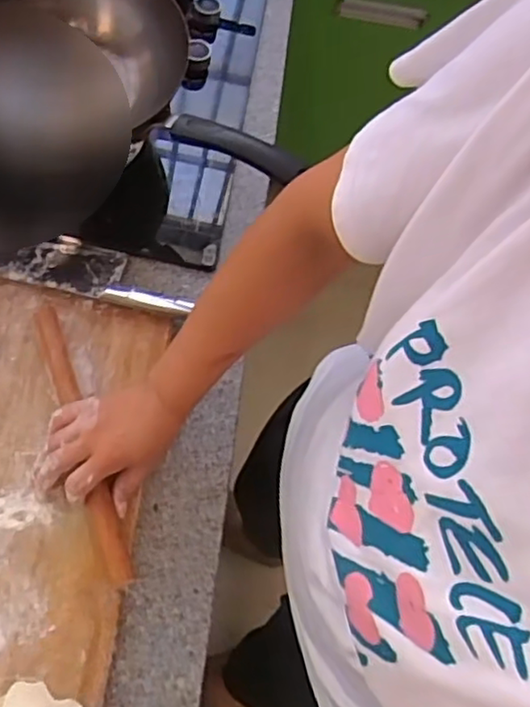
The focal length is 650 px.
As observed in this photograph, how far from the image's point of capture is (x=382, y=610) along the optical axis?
374 millimetres

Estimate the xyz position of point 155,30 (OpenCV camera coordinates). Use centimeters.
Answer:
(-12.3, -35.7, 67.0)

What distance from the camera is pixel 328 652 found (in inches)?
20.73

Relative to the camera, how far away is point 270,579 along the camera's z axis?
1387 mm

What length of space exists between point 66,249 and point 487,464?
53.6 cm

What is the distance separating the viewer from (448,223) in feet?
1.13

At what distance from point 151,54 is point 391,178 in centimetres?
41.6

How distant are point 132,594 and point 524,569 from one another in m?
0.41

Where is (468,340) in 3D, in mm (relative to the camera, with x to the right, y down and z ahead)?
(90, -8, 326)

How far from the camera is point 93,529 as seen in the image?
592 mm

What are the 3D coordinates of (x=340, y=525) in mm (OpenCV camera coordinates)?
(40, 103, 422)

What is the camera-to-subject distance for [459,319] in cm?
33.0

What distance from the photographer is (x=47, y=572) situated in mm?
580

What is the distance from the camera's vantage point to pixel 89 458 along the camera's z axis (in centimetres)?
57.0

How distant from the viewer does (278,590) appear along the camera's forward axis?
138.2 centimetres

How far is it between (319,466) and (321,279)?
144mm

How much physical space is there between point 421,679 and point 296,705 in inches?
37.77
